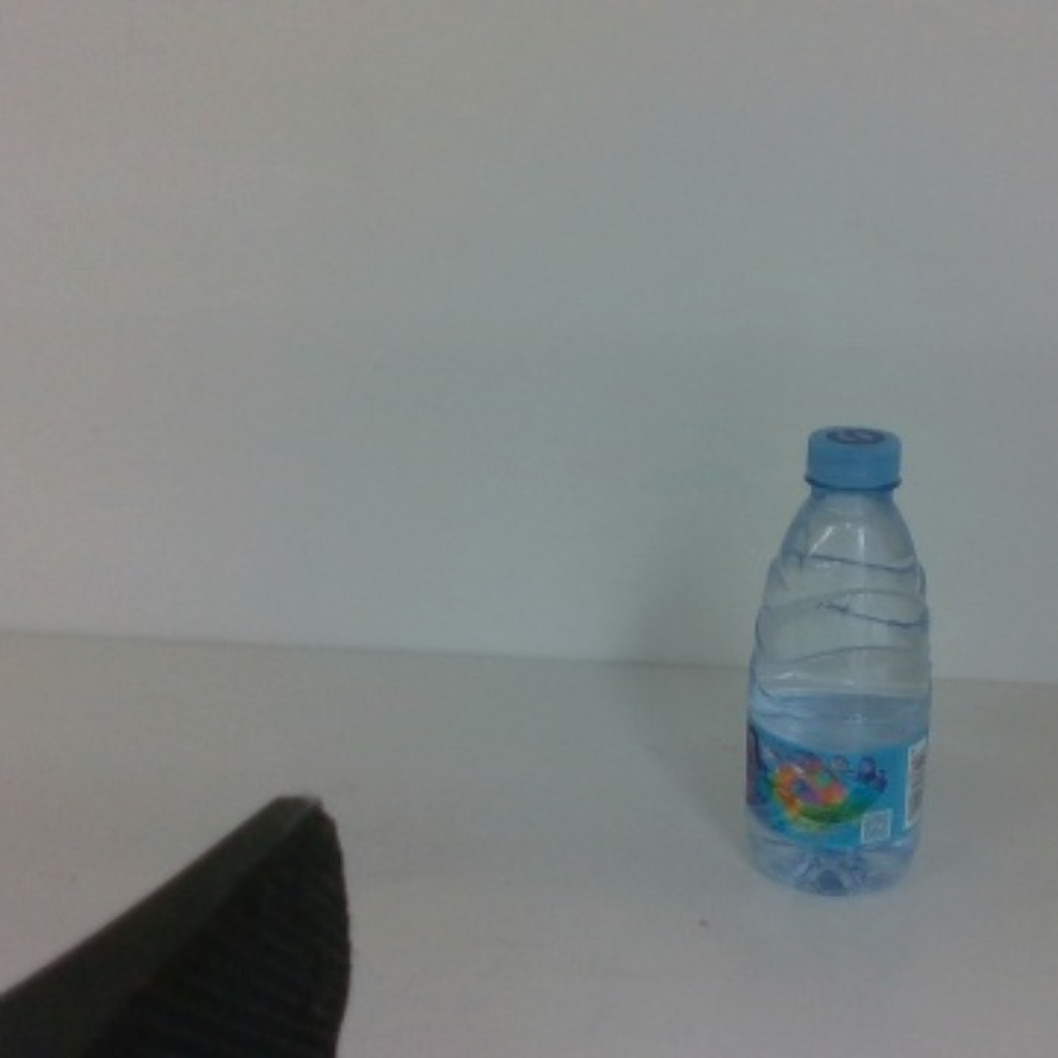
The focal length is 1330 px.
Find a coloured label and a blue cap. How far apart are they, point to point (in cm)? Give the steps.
Coloured label: at (836, 792), depth ≈ 46.5 cm
Blue cap: at (850, 456), depth ≈ 43.8 cm
Gap in the image plane ≈ 11.6 cm
Depth gap = 46.5 − 43.8 = 2.7 cm
Straight-line distance = √(gap in the image plane² + depth gap²) = √(11.6² + 2.7²) = 11.9 cm
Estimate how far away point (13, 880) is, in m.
0.482
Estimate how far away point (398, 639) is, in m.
0.692
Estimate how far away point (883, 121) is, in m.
0.586
